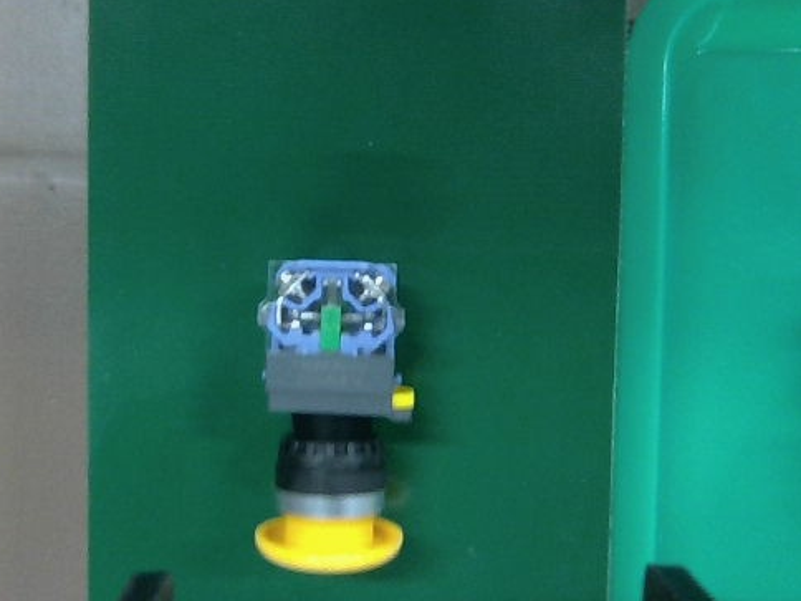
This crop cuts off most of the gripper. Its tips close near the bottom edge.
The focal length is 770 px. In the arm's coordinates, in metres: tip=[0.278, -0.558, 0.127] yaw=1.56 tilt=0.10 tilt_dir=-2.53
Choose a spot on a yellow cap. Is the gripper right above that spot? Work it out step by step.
Yellow cap: at (308, 545)
Spot straight below the gripper: (403, 527)
Offset right in the picture ≈ -0.023 m
Offset up in the picture ≈ 0.000 m
Picture right, in the arm's axes = (cos(yaw), sin(yaw)) = (cos(1.56), sin(1.56)) = (0.011, 1.000)
Picture up, in the arm's axes = (-sin(yaw), cos(yaw)) = (-1.000, 0.011)
Move = offset right * picture right + offset up * picture up = -0.023 * (0.011, 1.000) + 0.000 * (-1.000, 0.011) = (0.000, -0.023) m
Goal = tip + move = (0.278, -0.558) + (0.000, -0.023) = (0.278, -0.581) m
Distance to move = sqrt(0.000^2 + (-0.023)^2) = 0.023 m
Lined up (within 0.02 m)? 0.023 >= 0.02, so no
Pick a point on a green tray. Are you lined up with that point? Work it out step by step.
Green tray: at (743, 466)
Spot straight below the gripper: (403, 527)
Offset right in the picture ≈ 0.123 m
Offset up in the picture ≈ -0.001 m
Picture right, in the arm's axes = (cos(yaw), sin(yaw)) = (cos(1.56), sin(1.56)) = (0.011, 1.000)
Picture up, in the arm's axes = (-sin(yaw), cos(yaw)) = (-1.000, 0.011)
Move = offset right * picture right + offset up * picture up = 0.123 * (0.011, 1.000) + (-0.001) * (-1.000, 0.011) = (0.002, 0.123) m
Goal = tip + move = (0.278, -0.558) + (0.002, 0.123) = (0.280, -0.435) m
Distance to move = sqrt(0.002^2 + 0.123^2) = 0.123 m
Lined up (within 0.02 m)? 0.123 >= 0.02, so no
